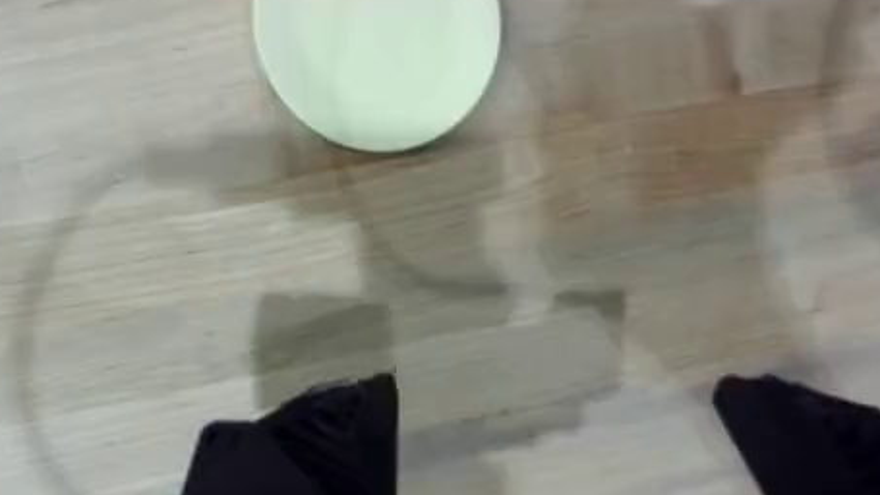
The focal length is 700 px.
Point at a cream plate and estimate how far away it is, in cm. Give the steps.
Position in the image: (380, 62)
Opposite edges: (260, 69), (496, 69)
Size in pixels = 496 - 260 = 236 px
Real size: about 11.1 cm
Depth = focal length * real size / size in pixels = 700 * 11.1 / 236 = 32.9 cm
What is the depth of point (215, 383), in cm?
35.2
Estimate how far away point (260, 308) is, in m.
0.35
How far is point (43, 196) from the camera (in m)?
0.33
